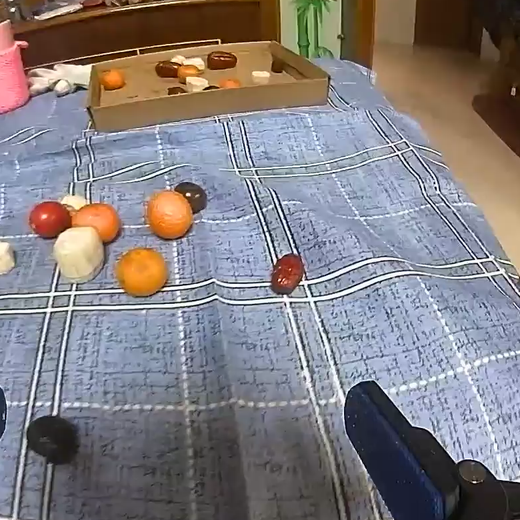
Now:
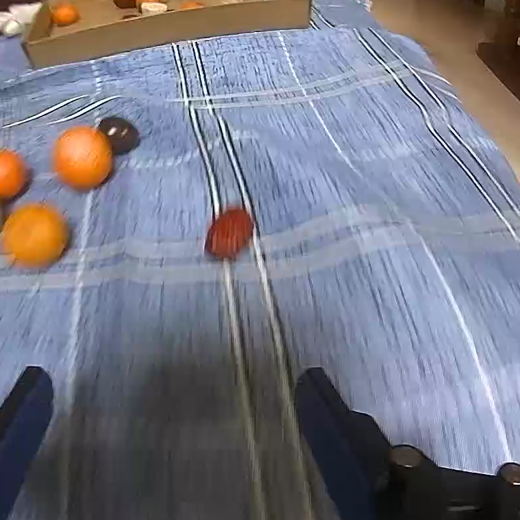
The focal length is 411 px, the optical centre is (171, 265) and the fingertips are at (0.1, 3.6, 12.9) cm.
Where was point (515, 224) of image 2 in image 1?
[485, 263]
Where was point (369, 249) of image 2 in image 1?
[382, 284]
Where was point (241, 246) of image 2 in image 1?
[297, 284]
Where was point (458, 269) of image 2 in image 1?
[443, 296]
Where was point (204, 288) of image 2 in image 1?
[272, 313]
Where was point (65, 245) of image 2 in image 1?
[165, 279]
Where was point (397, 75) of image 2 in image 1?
[400, 151]
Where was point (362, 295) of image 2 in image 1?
[379, 314]
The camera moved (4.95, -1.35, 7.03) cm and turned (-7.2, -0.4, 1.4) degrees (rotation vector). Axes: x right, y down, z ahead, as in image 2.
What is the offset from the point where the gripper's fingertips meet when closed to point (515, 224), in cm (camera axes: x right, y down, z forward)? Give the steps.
Same point in image 1: (485, 263)
Lens distortion: too large to triangulate
Depth ~ 15.6 cm
Right of the camera ~ 17.8 cm
Down from the camera ~ -2.1 cm
From the fingertips = (right, down, depth) - fingertips = (17.8, -2.1, 15.6) - (0.1, 3.6, 12.9) = (17.7, -5.7, 2.7) cm
Would the fingertips close on that exact spot? no
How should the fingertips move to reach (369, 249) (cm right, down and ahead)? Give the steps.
Same point in image 1: (382, 284)
Lens distortion: too large to triangulate
Depth ~ 15.4 cm
Right of the camera ~ 8.1 cm
Down from the camera ~ -0.6 cm
From the fingertips = (right, down, depth) - fingertips = (8.1, -0.6, 15.4) - (0.1, 3.6, 12.9) = (8.0, -4.2, 2.5) cm
Would the fingertips close on that exact spot? no
